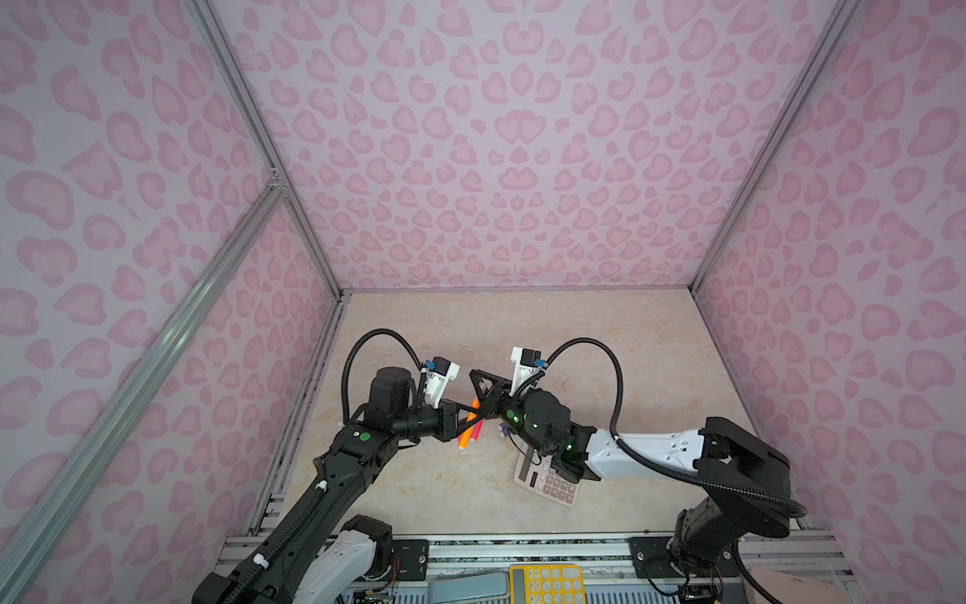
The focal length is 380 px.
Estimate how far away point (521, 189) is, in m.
1.004
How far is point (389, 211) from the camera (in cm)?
104.9
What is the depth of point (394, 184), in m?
0.990
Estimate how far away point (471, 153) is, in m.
0.934
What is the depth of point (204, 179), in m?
0.733
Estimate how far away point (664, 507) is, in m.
0.818
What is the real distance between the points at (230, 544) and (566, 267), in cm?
109.2
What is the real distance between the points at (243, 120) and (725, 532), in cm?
119.0
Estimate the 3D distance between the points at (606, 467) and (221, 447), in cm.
76.0
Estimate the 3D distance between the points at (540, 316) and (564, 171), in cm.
42.2
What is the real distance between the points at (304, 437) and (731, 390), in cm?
111.2
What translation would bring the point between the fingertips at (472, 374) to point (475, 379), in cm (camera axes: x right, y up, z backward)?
0.6, -1.0, 0.2
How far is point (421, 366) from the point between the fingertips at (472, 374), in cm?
11.7
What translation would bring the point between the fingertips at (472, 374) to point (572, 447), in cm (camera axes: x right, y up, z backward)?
17.5, -10.2, 13.1
